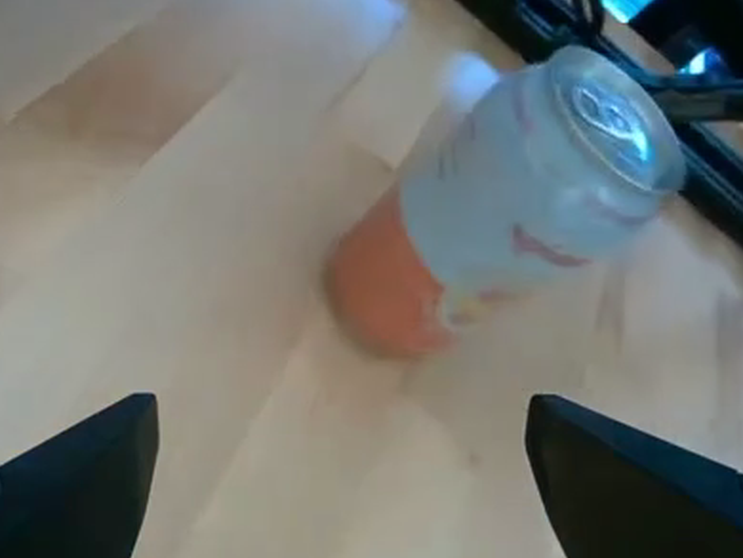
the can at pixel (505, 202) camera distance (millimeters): 191
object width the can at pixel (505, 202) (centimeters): 5.8
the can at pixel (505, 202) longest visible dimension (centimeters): 13.3
